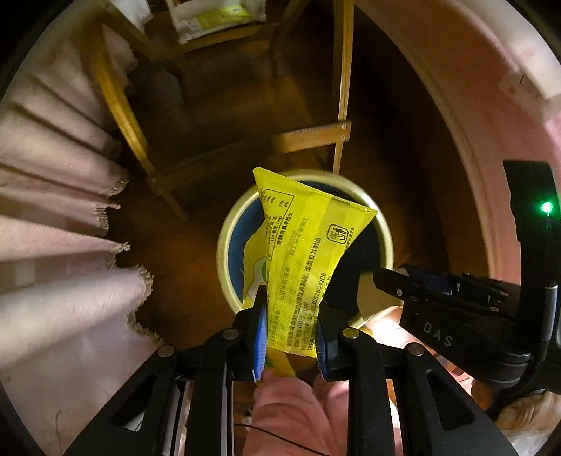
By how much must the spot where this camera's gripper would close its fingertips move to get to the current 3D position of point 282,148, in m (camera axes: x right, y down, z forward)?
(-0.015, -0.192, 0.231)

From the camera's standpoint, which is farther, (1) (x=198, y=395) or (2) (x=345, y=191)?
(2) (x=345, y=191)

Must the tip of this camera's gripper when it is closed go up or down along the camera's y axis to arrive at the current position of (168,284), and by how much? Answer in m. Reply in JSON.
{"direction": "down", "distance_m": 0.072}

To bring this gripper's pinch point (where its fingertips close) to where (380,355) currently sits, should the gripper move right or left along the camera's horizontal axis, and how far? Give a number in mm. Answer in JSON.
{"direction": "right", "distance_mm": 31}

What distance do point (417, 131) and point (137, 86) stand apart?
2.826 feet

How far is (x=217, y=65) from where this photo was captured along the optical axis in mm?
506

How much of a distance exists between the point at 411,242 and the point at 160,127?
0.773 metres

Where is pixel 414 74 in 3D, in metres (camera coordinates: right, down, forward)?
(0.266, -0.352, 0.309)

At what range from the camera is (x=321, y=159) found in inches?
20.18

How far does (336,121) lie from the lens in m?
0.364

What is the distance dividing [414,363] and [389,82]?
620mm

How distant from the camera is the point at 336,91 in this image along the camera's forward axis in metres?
0.329

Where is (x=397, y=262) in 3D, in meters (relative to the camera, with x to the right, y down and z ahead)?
(0.279, 0.062, 0.521)

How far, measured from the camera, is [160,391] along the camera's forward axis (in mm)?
46

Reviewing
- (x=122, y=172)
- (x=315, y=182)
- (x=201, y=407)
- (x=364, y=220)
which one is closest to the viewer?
(x=201, y=407)

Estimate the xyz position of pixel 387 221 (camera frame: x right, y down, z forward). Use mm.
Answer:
(248, -45, 523)

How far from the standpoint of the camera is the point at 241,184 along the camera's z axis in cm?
48.3

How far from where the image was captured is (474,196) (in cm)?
28.5

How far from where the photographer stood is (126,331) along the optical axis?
0.318 meters

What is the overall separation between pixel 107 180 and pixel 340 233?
0.502 metres

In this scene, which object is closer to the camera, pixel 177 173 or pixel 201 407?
pixel 201 407

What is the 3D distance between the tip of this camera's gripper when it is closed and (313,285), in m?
0.039

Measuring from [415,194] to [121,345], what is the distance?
80.2 centimetres

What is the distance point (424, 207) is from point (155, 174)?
0.658 meters

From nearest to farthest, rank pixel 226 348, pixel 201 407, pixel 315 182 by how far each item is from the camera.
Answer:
pixel 201 407, pixel 226 348, pixel 315 182

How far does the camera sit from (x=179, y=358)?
0.207 ft

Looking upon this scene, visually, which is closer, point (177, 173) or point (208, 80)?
point (177, 173)
